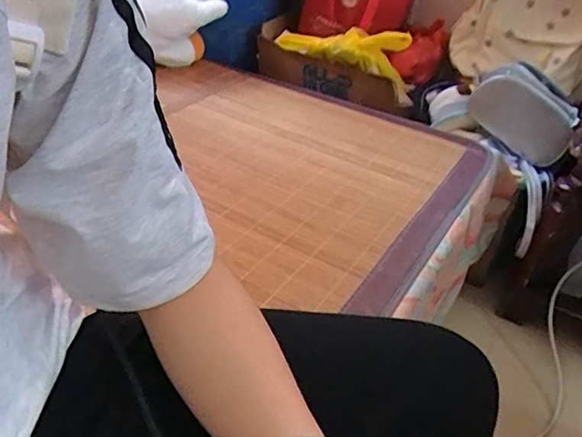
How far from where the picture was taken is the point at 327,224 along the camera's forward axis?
782 millimetres

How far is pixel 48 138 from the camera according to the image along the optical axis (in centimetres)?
26.8

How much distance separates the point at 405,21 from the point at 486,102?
14.09 inches

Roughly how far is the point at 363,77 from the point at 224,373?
2.881 ft

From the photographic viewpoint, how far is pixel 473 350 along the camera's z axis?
0.435m

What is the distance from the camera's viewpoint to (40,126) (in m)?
0.268

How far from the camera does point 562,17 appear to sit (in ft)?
3.476

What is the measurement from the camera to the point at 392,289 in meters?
0.683

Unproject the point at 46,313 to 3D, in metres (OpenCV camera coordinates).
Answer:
(-0.185, 0.072, 0.401)

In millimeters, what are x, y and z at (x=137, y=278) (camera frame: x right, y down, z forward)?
(-98, 38, 338)

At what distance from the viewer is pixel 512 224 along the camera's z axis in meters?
1.029

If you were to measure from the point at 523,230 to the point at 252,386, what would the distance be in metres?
0.819

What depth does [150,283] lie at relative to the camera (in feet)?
1.137

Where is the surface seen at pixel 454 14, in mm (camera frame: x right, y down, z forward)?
(359, -448, 1164)

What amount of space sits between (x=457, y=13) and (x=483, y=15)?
63 millimetres

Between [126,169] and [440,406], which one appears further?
[440,406]

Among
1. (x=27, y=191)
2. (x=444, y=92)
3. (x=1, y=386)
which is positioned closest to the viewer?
(x=27, y=191)

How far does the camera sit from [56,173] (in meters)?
0.284

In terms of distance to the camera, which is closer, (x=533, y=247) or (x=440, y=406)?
(x=440, y=406)

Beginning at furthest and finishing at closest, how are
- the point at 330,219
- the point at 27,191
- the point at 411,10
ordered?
the point at 411,10
the point at 330,219
the point at 27,191

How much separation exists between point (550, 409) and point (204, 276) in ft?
2.803

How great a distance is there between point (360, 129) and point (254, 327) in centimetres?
73.7

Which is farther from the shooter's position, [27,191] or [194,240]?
[194,240]
